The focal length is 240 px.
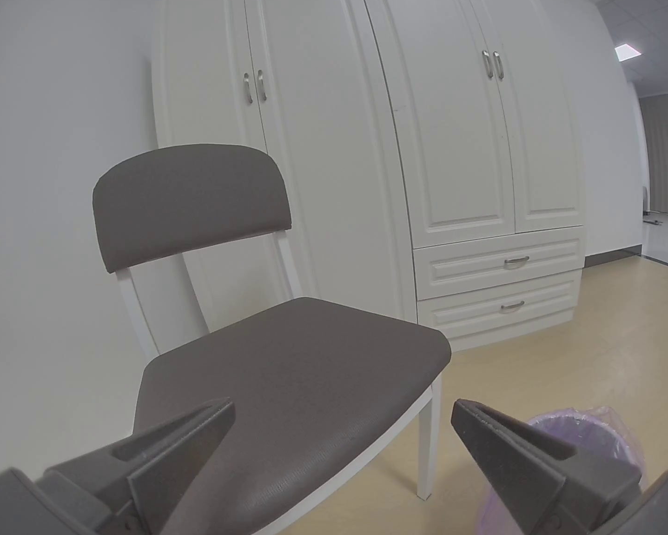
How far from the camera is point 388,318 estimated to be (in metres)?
0.360

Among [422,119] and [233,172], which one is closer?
[233,172]

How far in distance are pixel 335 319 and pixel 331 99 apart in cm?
65.6

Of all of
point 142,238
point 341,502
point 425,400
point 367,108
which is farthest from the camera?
point 367,108

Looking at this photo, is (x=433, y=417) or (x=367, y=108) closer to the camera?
(x=433, y=417)

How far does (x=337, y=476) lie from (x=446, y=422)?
568mm

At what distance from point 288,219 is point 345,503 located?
67.1 cm

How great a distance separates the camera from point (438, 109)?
25.59 inches

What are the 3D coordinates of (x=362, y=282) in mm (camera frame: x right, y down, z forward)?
(96, 48, 799)

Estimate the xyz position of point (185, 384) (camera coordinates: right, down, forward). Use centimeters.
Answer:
(-20.0, 15.2, 26.9)

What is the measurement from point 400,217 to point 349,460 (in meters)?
0.690

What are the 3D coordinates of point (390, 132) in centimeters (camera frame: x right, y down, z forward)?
(17.0, -41.6, 67.7)

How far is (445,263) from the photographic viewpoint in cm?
76.6

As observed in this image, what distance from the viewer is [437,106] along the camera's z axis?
647mm

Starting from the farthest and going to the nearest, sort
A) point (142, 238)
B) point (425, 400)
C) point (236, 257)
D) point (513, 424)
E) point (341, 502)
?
1. point (236, 257)
2. point (341, 502)
3. point (142, 238)
4. point (425, 400)
5. point (513, 424)

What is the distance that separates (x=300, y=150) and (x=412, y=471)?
3.082ft

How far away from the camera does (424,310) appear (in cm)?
81.7

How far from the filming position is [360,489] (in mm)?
431

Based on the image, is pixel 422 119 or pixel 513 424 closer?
pixel 513 424

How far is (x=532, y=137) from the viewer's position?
643 mm

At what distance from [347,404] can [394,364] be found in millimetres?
76

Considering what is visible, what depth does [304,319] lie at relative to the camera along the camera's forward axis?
0.413 meters

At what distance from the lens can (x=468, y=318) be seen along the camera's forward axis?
2.692 ft
